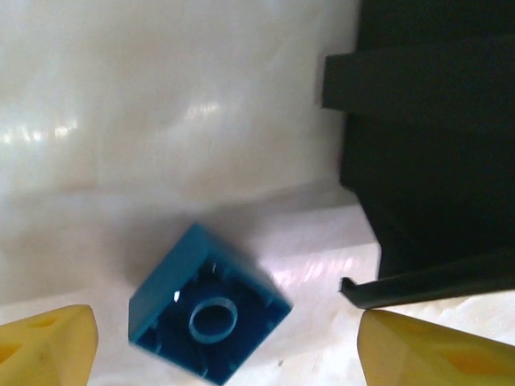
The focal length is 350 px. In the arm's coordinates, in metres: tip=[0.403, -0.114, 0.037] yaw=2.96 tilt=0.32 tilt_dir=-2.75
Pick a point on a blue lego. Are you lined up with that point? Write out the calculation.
Blue lego: pixel (209, 315)
Where the gripper would land: (226, 323)
Error right in the picture ~ -0.004 m
Error up in the picture ~ 0.001 m
Picture right, in the arm's axes = (cos(yaw), sin(yaw)) = (cos(2.96), sin(2.96)) = (-0.984, 0.181)
Picture up, in the arm's axes = (-sin(yaw), cos(yaw)) = (-0.181, -0.984)
Move = error right * picture right + error up * picture up = -0.004 * (-0.984, 0.181) + 0.001 * (-0.181, -0.984) = (0.004, -0.002) m
Target = tip + move = (0.403, -0.114) + (0.004, -0.002) = (0.407, -0.116) m
Distance to move = sqrt(0.004**2 + (-0.002)**2) = 0.004 m
Lined up (within 0.02 m)? 0.004 < 0.02, so yes
